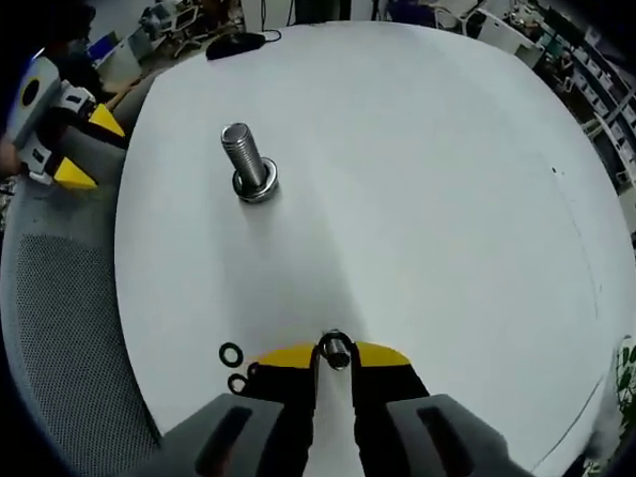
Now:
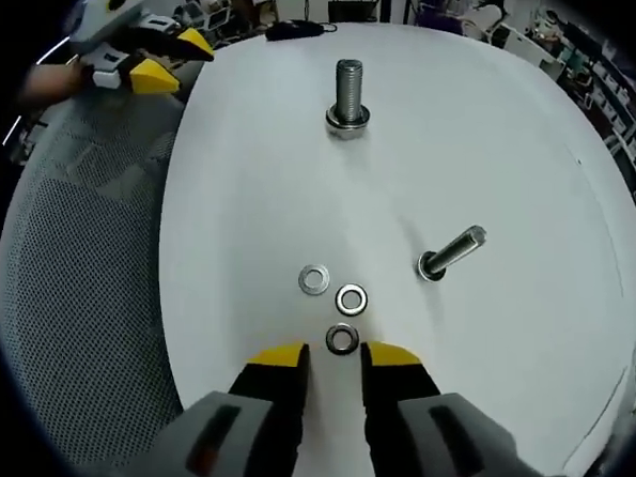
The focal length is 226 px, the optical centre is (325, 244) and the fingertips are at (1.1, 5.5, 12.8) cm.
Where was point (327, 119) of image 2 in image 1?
[234, 185]
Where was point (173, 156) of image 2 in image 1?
[117, 220]
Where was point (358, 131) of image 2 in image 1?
[267, 193]
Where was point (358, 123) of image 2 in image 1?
[262, 188]
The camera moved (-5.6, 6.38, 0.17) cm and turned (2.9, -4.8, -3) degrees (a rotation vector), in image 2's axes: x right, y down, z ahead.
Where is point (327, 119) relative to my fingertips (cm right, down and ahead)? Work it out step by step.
Same point in image 1: (234, 185)
Lens distortion: too large to triangulate
Depth by eye ≈ 16.9 cm
Right of the camera ≈ 0.2 cm
Down from the camera ≈ -10.6 cm
Offset = (right, down, depth) - fingertips = (0.2, -10.6, 16.9) - (1.1, 5.5, 12.8) = (-0.9, -16.1, 4.1) cm
Would closing now pinch that exact spot? no
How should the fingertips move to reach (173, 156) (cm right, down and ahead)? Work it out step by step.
Same point in image 1: (117, 220)
Lens distortion: too large to triangulate
Depth by eye ≈ 19.1 cm
Right of the camera ≈ -16.6 cm
Down from the camera ≈ -9.6 cm
Offset = (right, down, depth) - fingertips = (-16.6, -9.6, 19.1) - (1.1, 5.5, 12.8) = (-17.7, -15.1, 6.3) cm
Would closing now pinch that exact spot? no
